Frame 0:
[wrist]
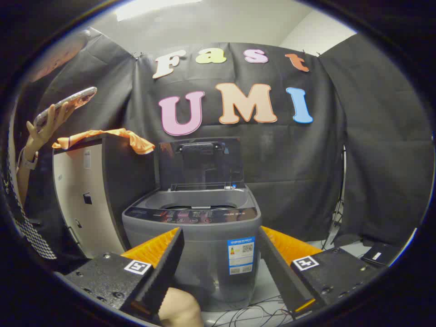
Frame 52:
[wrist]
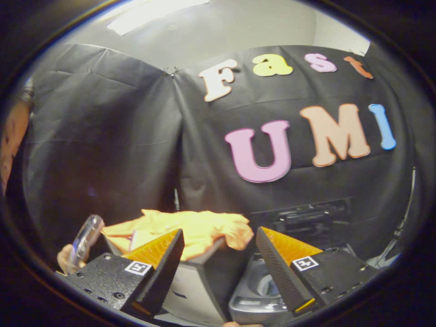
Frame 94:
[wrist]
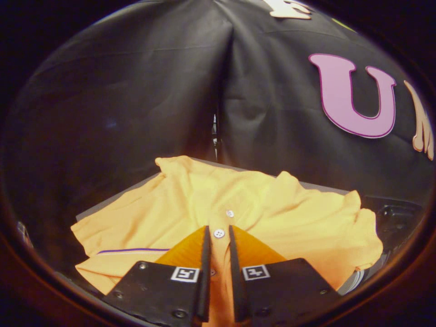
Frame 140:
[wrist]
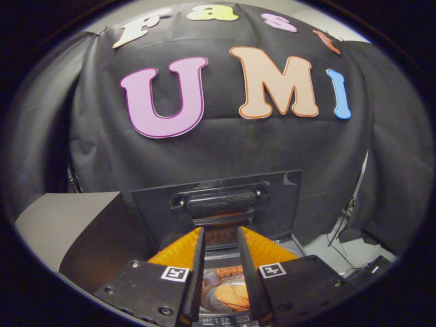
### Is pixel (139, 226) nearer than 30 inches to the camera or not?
yep

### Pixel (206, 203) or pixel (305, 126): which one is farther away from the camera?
pixel (305, 126)

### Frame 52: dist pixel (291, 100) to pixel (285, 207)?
approximately 22.6 inches

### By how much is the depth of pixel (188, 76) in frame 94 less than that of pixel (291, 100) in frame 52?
10.0 inches

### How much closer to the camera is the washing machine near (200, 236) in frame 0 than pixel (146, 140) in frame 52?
13.6 inches

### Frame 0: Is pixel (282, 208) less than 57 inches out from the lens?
yep

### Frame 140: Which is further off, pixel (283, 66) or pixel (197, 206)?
pixel (283, 66)

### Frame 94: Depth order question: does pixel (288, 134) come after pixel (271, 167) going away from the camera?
nope

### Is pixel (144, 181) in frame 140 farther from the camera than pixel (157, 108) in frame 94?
yep

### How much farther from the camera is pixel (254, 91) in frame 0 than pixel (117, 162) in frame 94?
19.2 inches

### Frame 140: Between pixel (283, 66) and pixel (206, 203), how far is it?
approximately 21.8 inches

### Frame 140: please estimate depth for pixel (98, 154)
approximately 17.7 inches

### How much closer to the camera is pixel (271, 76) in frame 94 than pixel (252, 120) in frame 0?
16.1 inches

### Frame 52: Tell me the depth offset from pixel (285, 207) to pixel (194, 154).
approximately 7.6 inches

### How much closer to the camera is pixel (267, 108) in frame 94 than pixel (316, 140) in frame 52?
3.4 inches

